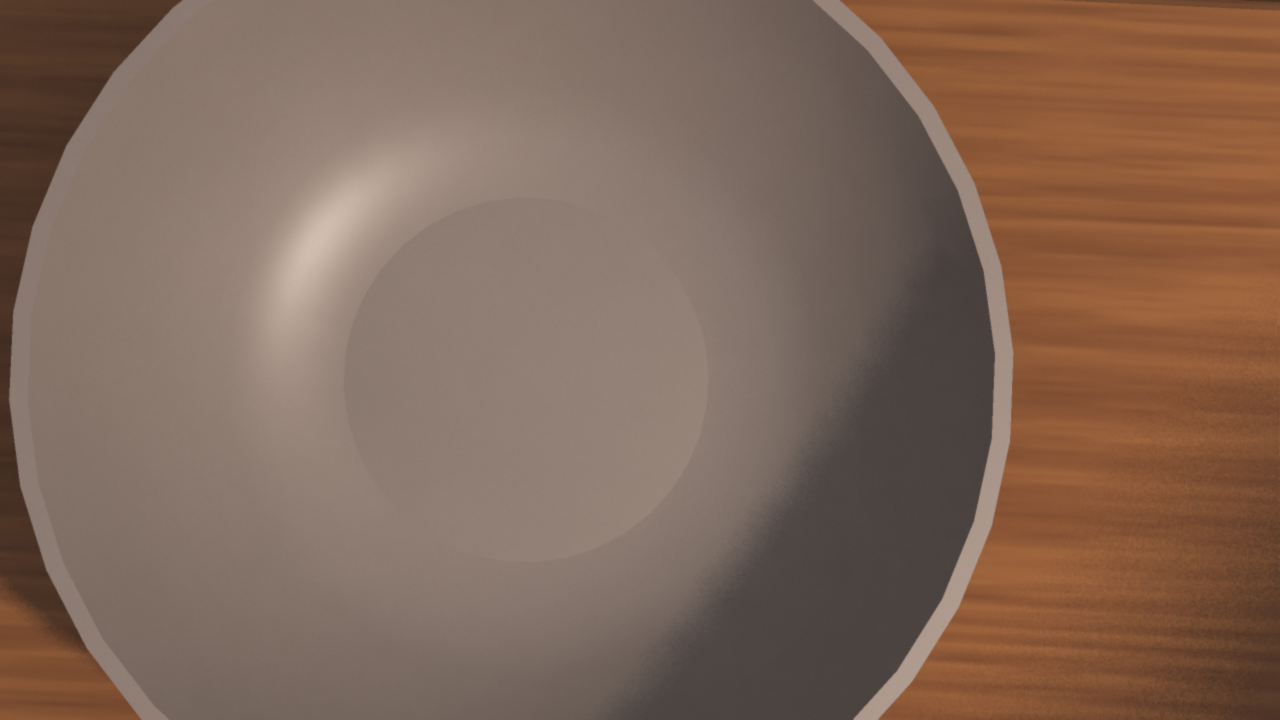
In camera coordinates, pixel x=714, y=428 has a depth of 39.4 centimetres.
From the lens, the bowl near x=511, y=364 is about 39.4 centimetres away.
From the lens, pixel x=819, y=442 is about 38.4 centimetres away.
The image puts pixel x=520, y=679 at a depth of 38.4 centimetres.
